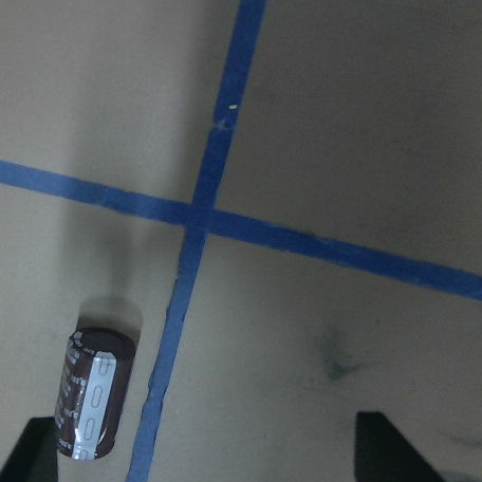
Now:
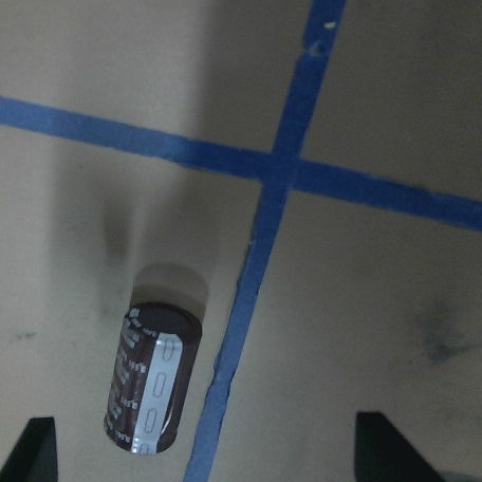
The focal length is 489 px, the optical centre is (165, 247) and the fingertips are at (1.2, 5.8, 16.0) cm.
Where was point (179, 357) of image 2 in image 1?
[113, 372]
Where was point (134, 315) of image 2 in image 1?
[77, 337]
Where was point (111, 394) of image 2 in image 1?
[57, 407]
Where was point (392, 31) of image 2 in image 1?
[281, 112]
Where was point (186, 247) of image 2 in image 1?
[123, 281]
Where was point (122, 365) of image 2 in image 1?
[65, 380]
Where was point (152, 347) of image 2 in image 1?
[90, 363]
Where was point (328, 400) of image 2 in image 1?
[245, 413]
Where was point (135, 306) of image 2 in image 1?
[80, 330]
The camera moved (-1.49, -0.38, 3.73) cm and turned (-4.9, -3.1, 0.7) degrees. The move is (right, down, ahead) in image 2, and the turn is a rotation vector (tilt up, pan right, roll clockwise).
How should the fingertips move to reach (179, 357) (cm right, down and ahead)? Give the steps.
Match in image 1: (113, 372)
Lens distortion: small
With the camera's turn undone = (113, 372) rotated by (4.9, 3.1, -0.7) degrees = (142, 328)
Parallax in x = 142 − 179 = -37 px
Pixels from centre = 142 − 165 = -23 px
Depth = (focal length × move right − pixels from centre × move ahead) ÷ parallax = (489 × (-1.49) − (-23) × 3.73) ÷ (-37) = (-728.61 − (-85.79)) ÷ (-37) = -642.82 ÷ (-37) = 17.4 cm
Right of the camera = (x − centre x) × depth ÷ focal length = (179 − 165) × 17.4 ÷ 489 = 0.5 cm
Down from the camera = (y − centre y) × depth ÷ focal length = (357 − 247) × 17.4 ÷ 489 = 3.9 cm
Offset = (right, down, depth) − fingertips = (0.5, 3.9, 17.4) − (1.2, 5.8, 16.0) = (-0.7, -1.9, 1.4) cm
Between the fingers? no
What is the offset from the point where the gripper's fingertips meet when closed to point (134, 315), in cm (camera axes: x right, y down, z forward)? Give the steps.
Match in image 1: (77, 337)
Lens distortion: small
With the camera's turn undone = (77, 337) rotated by (4.9, 3.1, -0.7) degrees = (106, 295)
Parallax in x = 106 − 134 = -28 px
Pixels from centre = 106 − 165 = -59 px
Depth = (focal length × move right − pixels from centre × move ahead) ÷ parallax = (489 × (-1.49) − (-59) × 3.73) ÷ (-28) = (-728.61 − (-220.07)) ÷ (-28) = -508.54 ÷ (-28) = 18.2 cm
Right of the camera = (x − centre x) × depth ÷ focal length = (134 − 165) × 18.2 ÷ 489 = -1.2 cm
Down from the camera = (y − centre y) × depth ÷ focal length = (315 − 247) × 18.2 ÷ 489 = 2.5 cm
Offset = (right, down, depth) − fingertips = (-1.2, 2.5, 18.2) − (1.2, 5.8, 16.0) = (-2.4, -3.3, 2.2) cm
Between the fingers? no
